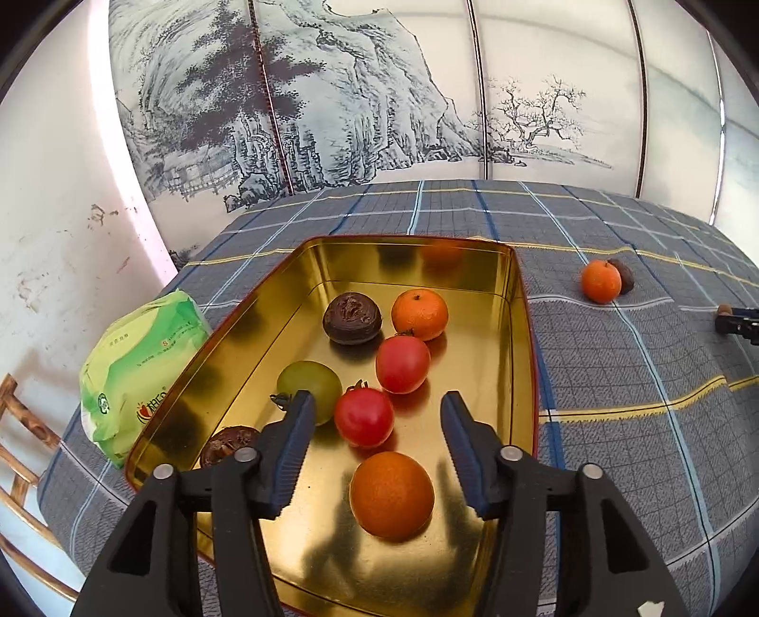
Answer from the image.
* **nearer to lens (the dark fruit seen at (351, 320) / the green fruit seen at (309, 376)):** The green fruit.
* **the red tomato seen at (402, 365) width, estimated:** 3.1 cm.
* **the dark fruit seen at (351, 320) est. width:** 4.1 cm.
* **point-to-point distance the red tomato seen at (402, 365)–the green plastic packet seen at (146, 348):** 17.0 cm.
